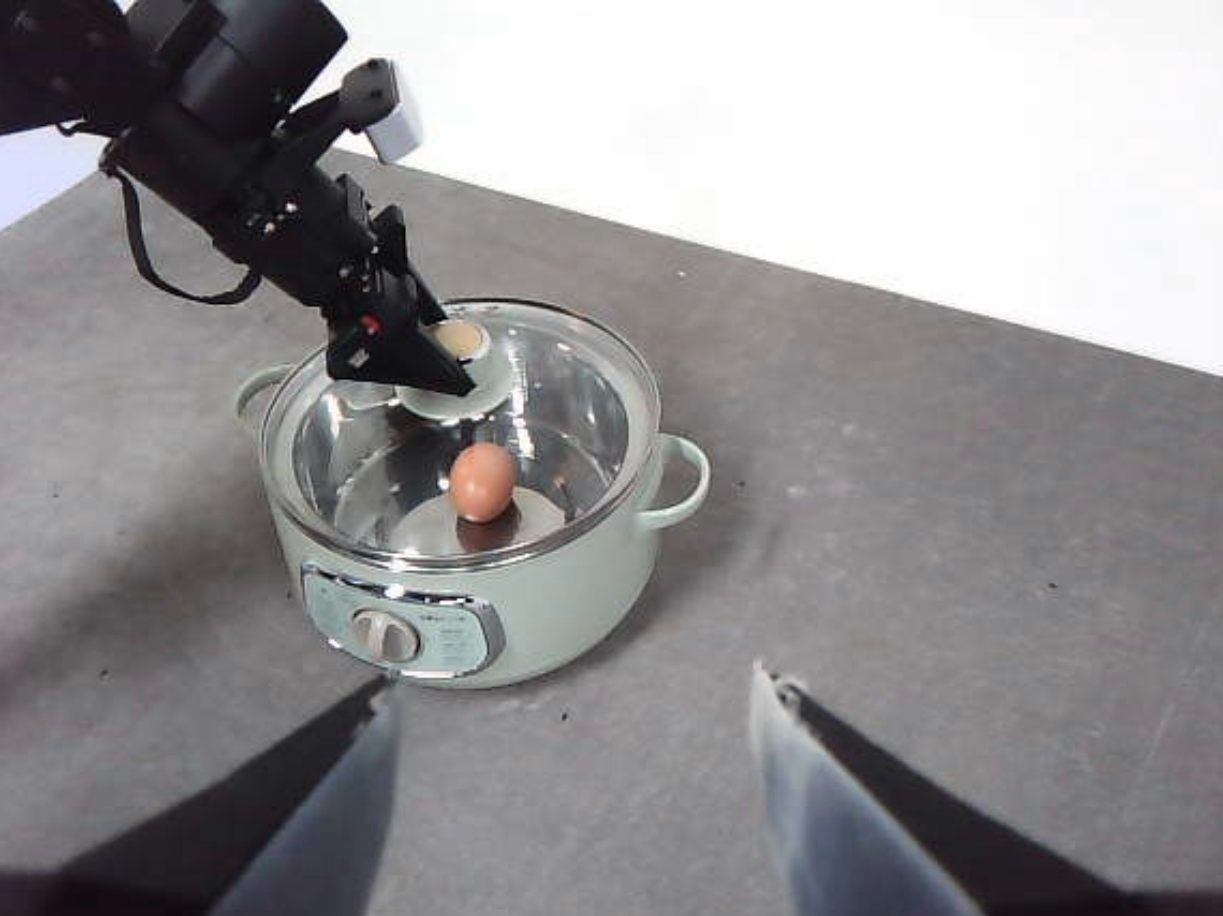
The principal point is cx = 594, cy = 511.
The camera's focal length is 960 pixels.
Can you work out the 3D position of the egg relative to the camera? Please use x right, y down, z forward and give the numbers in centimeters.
[-7.0, -2.2, 62.1]
